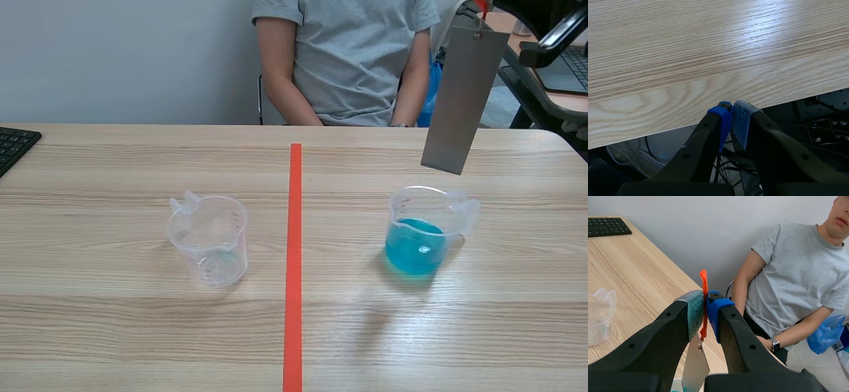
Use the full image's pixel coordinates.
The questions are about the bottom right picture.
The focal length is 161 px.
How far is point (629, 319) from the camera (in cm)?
44.0
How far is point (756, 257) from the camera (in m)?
0.78
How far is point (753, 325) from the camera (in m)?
0.79
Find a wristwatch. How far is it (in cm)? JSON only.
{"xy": [775, 346], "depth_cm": 70.7}
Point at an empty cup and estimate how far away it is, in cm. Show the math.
Pixel: (599, 315)
Opposite edges: (602, 288), (602, 342)
Apparent size = 342 - 288 = 54 px
Real size ~ 12.8 cm
Depth = focal length * real size / apparent size = 161 * 12.8 / 54 = 38.2 cm
